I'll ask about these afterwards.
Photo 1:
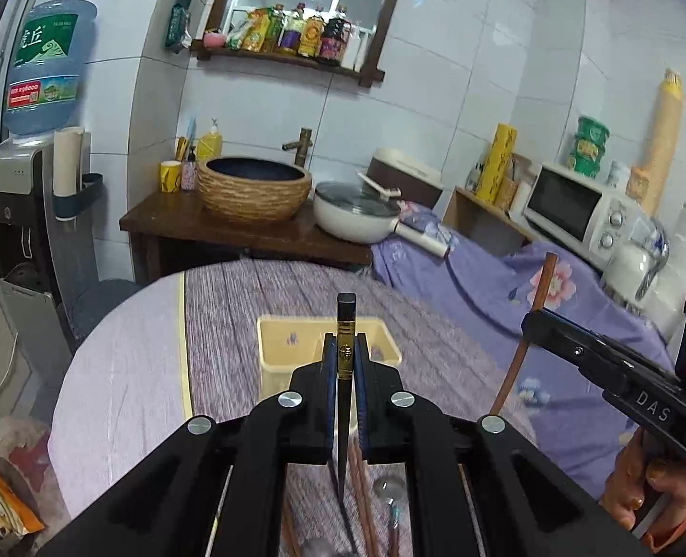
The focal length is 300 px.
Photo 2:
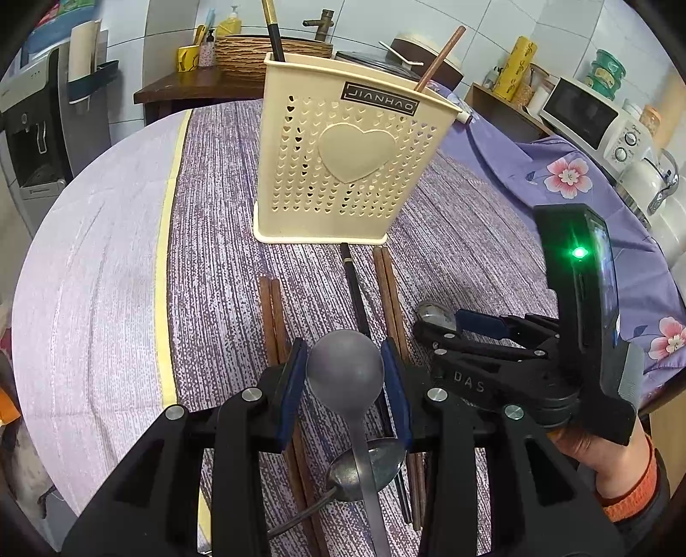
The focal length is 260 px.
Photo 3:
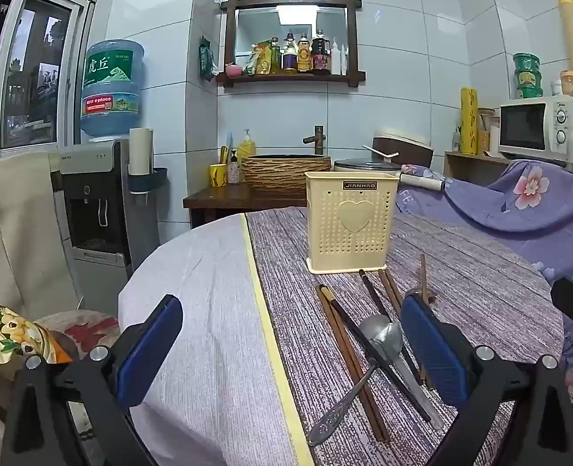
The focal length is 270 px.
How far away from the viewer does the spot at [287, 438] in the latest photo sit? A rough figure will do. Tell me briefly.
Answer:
Maybe 162 mm.
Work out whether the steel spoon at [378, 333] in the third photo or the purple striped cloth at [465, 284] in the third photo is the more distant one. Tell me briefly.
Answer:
The purple striped cloth is more distant.
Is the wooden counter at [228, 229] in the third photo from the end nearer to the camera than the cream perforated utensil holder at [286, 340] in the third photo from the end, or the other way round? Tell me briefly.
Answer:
The nearer one is the cream perforated utensil holder.
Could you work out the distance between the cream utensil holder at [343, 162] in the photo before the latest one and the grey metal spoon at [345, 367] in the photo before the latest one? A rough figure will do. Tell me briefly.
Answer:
It comes to 139 mm.
